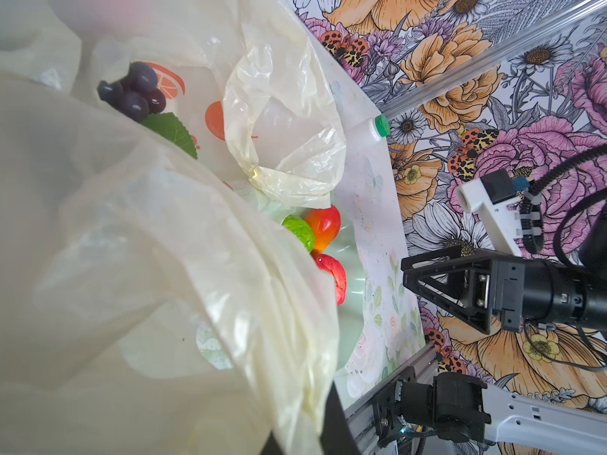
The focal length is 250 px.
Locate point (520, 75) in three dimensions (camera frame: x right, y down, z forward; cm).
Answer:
(61.2, -40.1, 68.6)

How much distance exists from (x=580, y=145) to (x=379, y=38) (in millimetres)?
556

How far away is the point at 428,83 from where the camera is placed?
81.7cm

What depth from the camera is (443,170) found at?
79.4cm

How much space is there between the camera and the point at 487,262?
8.82 inches

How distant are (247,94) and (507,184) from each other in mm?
271

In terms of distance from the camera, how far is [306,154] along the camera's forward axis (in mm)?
254

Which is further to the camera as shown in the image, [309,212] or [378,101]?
[378,101]

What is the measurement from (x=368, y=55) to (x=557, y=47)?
1.620 ft

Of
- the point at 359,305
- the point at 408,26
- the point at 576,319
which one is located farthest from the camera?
the point at 408,26

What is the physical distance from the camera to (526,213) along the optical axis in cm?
25.3

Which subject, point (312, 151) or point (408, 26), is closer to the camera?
point (312, 151)

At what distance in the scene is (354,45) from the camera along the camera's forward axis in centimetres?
66.7

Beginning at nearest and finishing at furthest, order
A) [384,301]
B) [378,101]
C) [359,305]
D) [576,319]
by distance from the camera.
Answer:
[576,319] < [359,305] < [384,301] < [378,101]

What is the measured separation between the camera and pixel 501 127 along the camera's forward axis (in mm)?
705

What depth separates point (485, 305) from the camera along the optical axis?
0.223 metres

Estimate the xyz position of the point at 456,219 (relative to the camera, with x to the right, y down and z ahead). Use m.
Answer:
(0.465, -0.024, 0.758)

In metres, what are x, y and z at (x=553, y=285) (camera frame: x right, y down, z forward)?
(0.238, 0.052, 0.237)

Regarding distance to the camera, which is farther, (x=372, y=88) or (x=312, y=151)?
(x=372, y=88)

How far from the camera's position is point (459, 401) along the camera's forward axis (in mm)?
409

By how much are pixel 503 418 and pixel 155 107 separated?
22.15 inches

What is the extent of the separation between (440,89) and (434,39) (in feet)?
0.592

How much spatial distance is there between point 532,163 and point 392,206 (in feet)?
1.222
